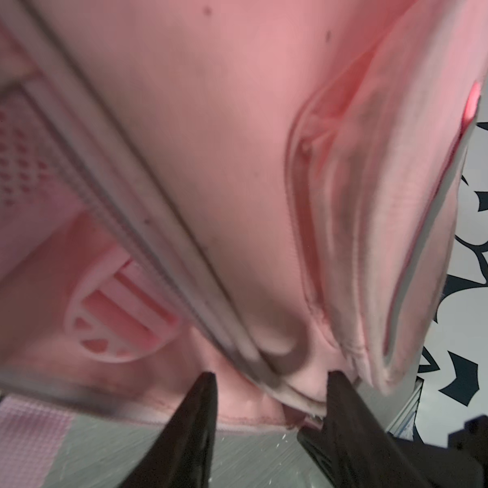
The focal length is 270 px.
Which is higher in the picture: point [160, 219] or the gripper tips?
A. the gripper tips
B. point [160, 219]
B
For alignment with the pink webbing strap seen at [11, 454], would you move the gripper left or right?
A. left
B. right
A
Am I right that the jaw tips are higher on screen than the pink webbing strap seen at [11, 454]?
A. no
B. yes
B
